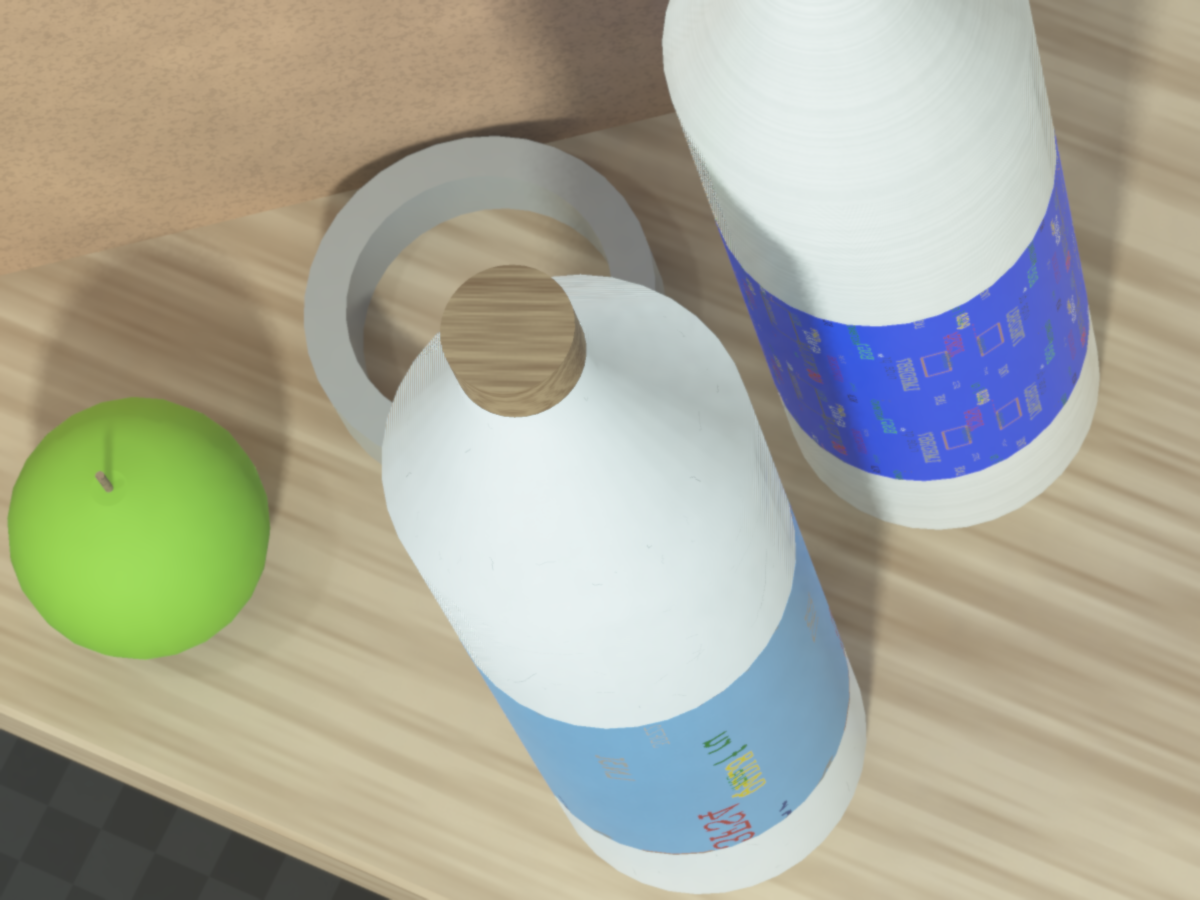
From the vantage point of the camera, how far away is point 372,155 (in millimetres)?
1468

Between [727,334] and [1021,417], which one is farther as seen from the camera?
[727,334]

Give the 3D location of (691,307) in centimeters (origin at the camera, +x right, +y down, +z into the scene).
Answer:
(2.6, -4.0, 145.7)

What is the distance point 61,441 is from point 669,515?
288mm

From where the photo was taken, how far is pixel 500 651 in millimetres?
1214

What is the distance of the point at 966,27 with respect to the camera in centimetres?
119.4

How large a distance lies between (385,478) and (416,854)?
23.9cm

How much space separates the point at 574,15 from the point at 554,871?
0.234 meters

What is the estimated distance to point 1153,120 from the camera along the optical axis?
145.4cm

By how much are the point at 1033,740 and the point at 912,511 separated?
7.1 cm

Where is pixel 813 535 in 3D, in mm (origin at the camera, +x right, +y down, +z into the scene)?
(59, 24, 1428)

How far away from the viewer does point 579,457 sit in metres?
1.149

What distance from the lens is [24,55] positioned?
137.1 cm

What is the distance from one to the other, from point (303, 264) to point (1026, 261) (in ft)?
0.898

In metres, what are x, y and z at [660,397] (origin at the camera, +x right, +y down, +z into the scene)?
(0.014, -0.012, 1.163)

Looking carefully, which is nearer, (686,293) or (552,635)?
(552,635)

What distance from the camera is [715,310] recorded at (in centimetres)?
145.6

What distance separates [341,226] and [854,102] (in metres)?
0.301

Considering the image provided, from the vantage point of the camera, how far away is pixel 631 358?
1.159 meters

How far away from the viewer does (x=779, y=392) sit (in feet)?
4.580

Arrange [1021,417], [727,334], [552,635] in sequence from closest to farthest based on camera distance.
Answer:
[552,635]
[1021,417]
[727,334]

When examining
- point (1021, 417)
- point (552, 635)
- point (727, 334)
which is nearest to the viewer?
point (552, 635)
